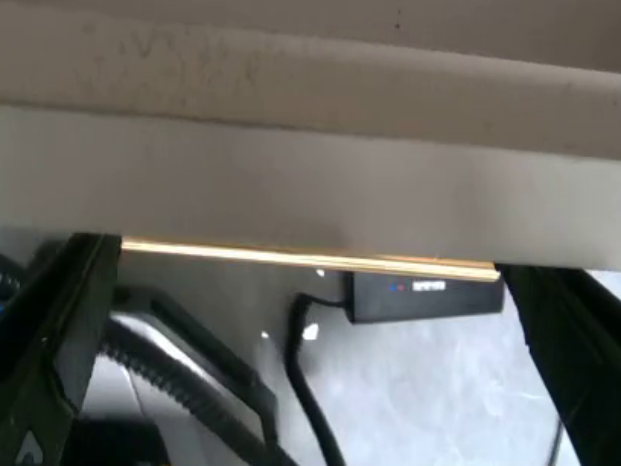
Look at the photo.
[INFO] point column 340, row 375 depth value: 744mm
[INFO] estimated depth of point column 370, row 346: 738mm
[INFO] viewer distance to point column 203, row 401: 419mm
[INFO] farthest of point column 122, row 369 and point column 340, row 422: point column 340, row 422
